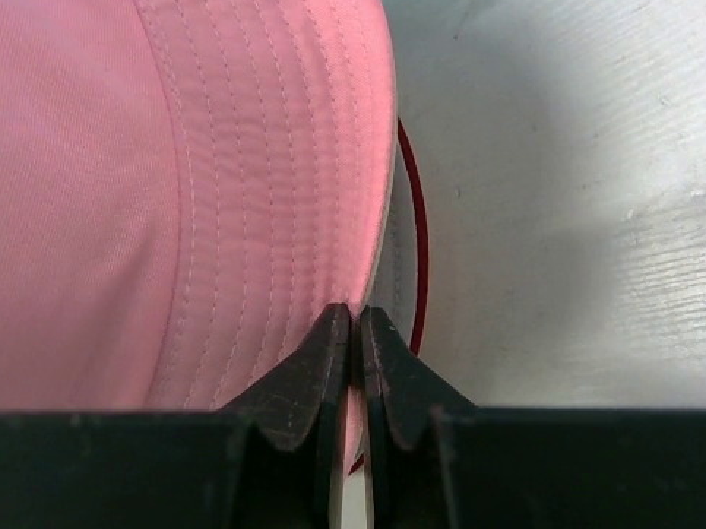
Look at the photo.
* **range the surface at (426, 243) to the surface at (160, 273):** 12.8cm
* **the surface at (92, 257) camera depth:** 12.8cm
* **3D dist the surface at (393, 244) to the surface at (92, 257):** 13.2cm
